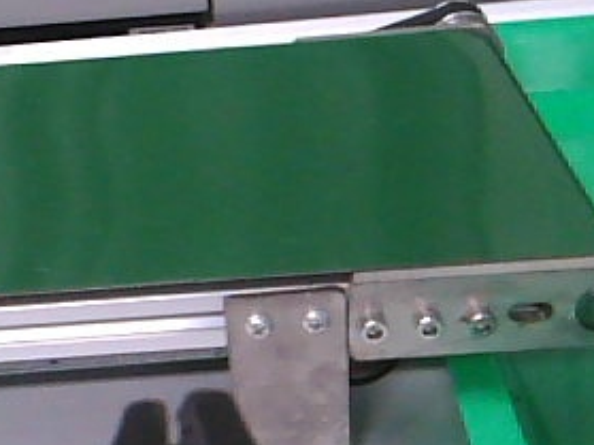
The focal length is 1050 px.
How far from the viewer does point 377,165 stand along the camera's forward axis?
0.336 m

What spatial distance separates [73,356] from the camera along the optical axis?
0.958 feet

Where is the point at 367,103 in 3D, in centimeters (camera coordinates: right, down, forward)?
(2.4, -4.1, 36.9)

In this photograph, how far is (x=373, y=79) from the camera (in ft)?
1.258

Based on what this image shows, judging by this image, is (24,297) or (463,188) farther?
(463,188)

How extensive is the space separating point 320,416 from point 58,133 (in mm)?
133

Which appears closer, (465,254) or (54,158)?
(465,254)

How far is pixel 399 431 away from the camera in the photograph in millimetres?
340

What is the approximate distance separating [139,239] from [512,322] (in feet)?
0.349

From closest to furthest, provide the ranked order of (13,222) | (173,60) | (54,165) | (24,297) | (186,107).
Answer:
1. (24,297)
2. (13,222)
3. (54,165)
4. (186,107)
5. (173,60)

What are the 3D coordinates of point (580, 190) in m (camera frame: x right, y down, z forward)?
(0.082, -0.010, 0.321)

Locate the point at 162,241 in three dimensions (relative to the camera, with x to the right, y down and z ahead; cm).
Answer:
(-3.9, 0.6, 30.3)

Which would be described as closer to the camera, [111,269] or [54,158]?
[111,269]

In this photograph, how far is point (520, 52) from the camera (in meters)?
0.503

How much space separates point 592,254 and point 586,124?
0.673 feet

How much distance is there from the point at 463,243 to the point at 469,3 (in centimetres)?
31.2

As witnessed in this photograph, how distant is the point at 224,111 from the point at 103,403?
0.109 meters

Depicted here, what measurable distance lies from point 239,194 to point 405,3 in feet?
1.057

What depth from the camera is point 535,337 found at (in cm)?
29.8

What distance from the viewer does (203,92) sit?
0.380 metres

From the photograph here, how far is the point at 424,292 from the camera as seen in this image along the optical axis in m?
0.288

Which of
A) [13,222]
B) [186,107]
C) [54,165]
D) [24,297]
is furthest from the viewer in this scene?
[186,107]

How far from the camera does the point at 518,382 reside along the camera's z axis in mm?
350
